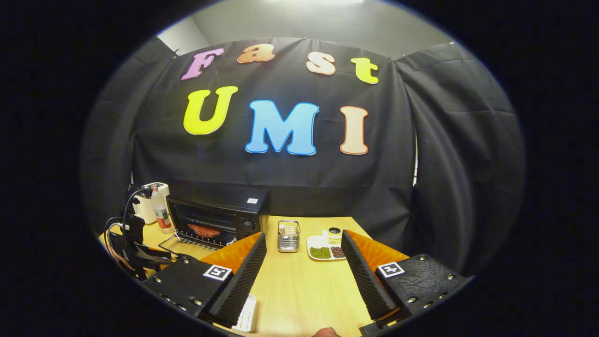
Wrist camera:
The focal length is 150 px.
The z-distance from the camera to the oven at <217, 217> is 38 centimeters.
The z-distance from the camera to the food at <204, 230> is 39 centimeters.
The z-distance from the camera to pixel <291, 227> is 49 centimeters.
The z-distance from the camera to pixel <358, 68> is 64 centimeters.
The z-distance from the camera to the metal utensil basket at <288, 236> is 46 centimeters.
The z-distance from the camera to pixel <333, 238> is 50 centimeters.
